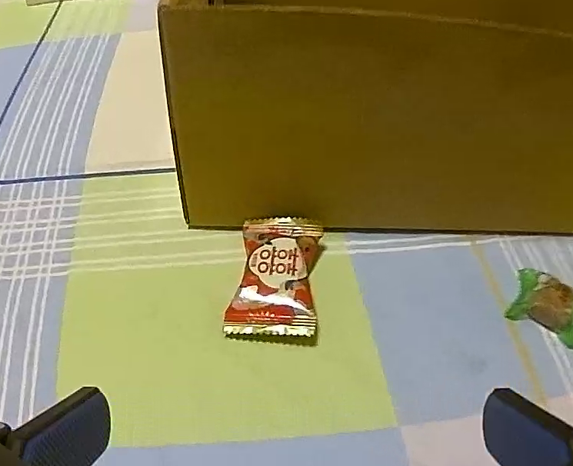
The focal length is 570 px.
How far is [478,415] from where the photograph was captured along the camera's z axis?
236mm

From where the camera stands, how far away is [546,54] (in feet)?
0.715

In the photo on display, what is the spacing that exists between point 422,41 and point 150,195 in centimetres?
17.9

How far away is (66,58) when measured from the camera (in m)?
0.423

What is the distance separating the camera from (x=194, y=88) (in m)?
0.238

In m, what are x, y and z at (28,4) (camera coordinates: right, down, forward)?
(-0.251, -0.224, 0.487)

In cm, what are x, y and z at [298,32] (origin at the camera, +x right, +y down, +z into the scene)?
(0.5, -7.9, 21.7)

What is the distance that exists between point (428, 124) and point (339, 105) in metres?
0.042

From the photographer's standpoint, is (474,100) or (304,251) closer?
(474,100)

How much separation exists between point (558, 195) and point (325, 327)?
0.145 m

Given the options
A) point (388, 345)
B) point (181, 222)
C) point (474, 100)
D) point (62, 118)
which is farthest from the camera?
point (62, 118)

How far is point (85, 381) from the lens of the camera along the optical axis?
243 mm

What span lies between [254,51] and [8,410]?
0.623ft

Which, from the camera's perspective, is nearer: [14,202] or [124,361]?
[124,361]

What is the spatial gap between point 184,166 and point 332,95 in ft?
0.266

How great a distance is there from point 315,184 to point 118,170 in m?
0.130

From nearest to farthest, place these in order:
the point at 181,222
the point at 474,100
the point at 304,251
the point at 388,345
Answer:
the point at 474,100 → the point at 388,345 → the point at 304,251 → the point at 181,222

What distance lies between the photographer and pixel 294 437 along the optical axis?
22.8 cm

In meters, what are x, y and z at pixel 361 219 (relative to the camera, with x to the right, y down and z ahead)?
(0.040, -0.007, 0.302)

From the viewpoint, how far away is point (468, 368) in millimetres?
252

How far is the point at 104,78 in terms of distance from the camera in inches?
15.91

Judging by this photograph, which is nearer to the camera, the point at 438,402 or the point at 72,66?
the point at 438,402

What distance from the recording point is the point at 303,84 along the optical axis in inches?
9.29
